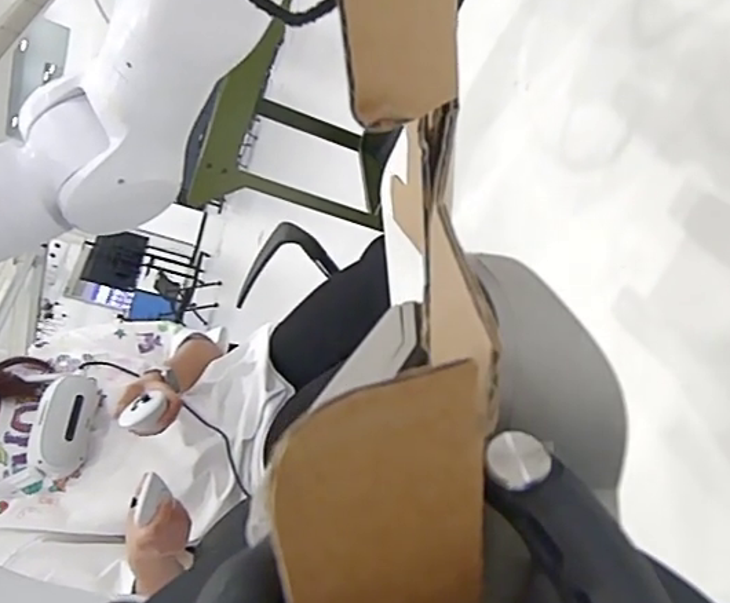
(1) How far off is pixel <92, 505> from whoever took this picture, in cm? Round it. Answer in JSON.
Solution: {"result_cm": 100}
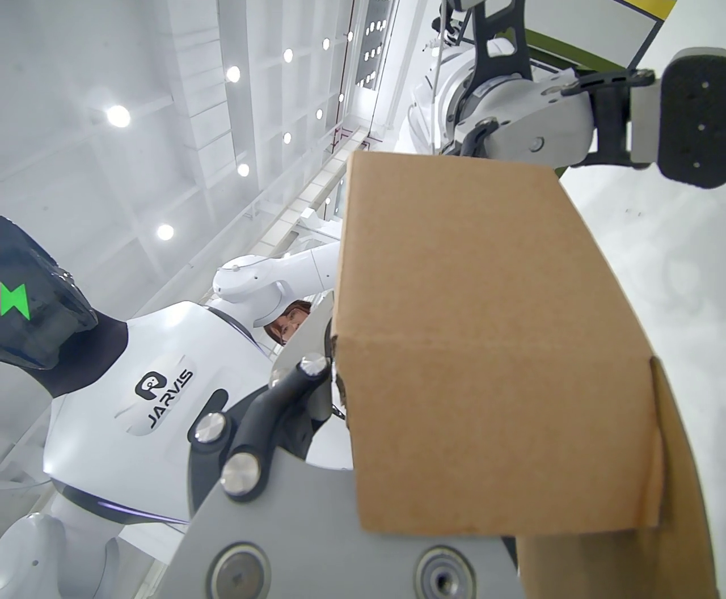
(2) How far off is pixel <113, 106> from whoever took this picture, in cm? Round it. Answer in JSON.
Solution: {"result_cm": 294}
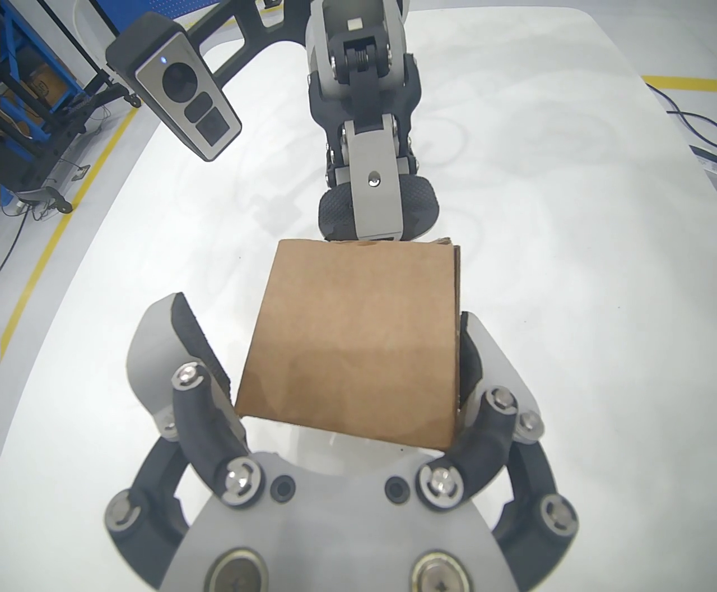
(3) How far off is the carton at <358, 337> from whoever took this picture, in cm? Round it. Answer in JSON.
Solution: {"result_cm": 10}
